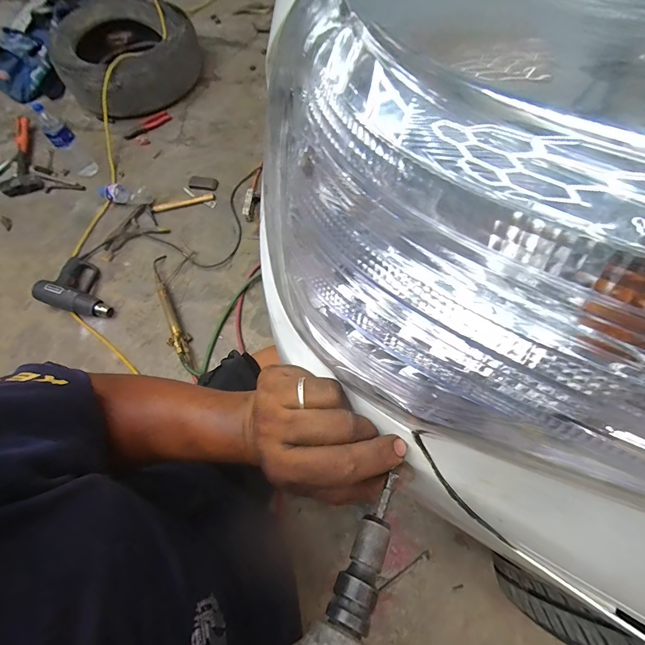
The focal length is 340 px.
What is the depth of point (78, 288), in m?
0.98
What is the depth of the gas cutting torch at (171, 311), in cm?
99.1
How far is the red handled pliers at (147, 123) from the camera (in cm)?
133.8
